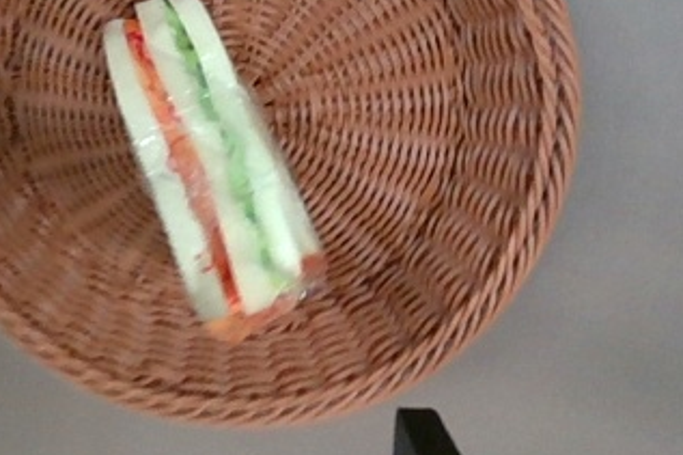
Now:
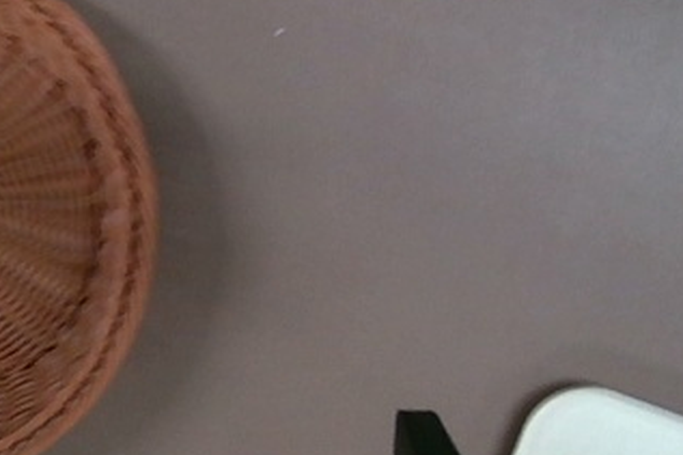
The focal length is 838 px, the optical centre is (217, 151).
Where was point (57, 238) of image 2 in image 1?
[407, 139]
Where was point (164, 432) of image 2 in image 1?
[505, 337]
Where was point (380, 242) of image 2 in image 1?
out of view
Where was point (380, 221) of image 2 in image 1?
out of view
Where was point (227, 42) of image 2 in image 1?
out of view
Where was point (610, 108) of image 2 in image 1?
out of view
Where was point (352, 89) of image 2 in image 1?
out of view
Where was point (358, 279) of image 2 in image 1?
out of view
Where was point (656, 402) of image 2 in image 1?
out of view
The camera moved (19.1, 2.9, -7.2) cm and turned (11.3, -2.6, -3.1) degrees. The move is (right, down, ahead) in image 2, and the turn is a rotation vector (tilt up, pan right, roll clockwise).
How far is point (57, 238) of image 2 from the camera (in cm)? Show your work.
In image 1: (407, 139)
Lens distortion: small
With the camera's turn undone = (407, 139) rotated by (-11.3, 2.6, 3.1) degrees = (447, 319)
Shift in x = 447 - 57 = 390 px
Pixels from centre = 447 - 217 = 230 px
Depth = (focal length * move right - pixels from centre * move ahead) / shift = (838 * 19.1 - 230 * (-7.2)) / 390 = (16005.8 - (-1656)) / 390 = 17661.8 / 390 = 45.3 cm
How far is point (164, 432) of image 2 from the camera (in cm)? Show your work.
In image 1: (505, 337)
Lens distortion: small
With the camera's turn undone = (505, 337) rotated by (-11.3, 2.6, 3.1) degrees = (554, 544)
Shift in x = 554 - 164 = 390 px
Pixels from centre = 554 - 217 = 337 px
Depth = (focal length * move right - pixels from centre * move ahead) / shift = (838 * 19.1 - 337 * (-7.2)) / 390 = (16005.8 - (-2426.4)) / 390 = 18432.2 / 390 = 47.3 cm
